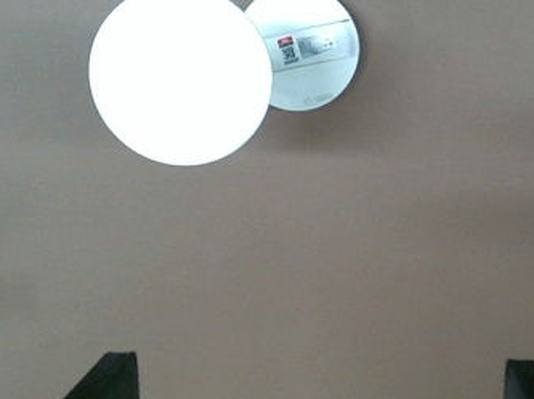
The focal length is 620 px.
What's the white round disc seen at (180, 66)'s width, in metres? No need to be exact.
Best guess: 0.11 m.

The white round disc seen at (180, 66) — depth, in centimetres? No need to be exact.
Its depth is about 40 cm.

